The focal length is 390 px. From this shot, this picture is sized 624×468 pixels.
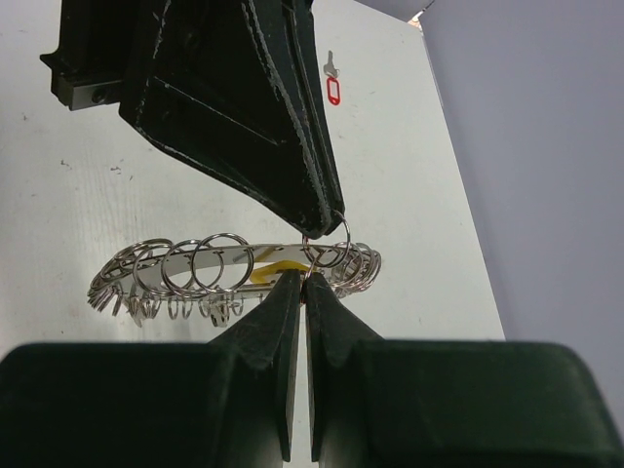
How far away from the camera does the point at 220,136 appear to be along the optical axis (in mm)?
140

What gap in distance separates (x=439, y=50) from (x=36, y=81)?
70.6cm

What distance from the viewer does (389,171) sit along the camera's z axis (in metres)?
0.608

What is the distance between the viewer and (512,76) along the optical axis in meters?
0.654

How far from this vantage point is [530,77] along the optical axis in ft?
2.061

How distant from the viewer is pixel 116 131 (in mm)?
384

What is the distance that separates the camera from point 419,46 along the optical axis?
77.2cm

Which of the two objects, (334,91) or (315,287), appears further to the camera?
(334,91)

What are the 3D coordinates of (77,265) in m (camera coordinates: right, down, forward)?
(-0.203, 0.029, 0.332)

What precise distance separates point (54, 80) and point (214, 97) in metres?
0.049

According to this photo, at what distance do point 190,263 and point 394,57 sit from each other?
67.6 cm

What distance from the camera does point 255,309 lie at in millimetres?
102

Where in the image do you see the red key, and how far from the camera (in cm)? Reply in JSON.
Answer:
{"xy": [331, 91], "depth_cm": 58.4}

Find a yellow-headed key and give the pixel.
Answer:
(272, 273)

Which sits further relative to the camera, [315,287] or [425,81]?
[425,81]

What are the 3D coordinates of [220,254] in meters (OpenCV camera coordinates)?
(-0.037, 0.009, 0.161)

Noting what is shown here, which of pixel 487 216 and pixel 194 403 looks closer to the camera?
pixel 194 403

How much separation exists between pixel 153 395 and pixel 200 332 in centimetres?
36.7

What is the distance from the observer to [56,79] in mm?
119
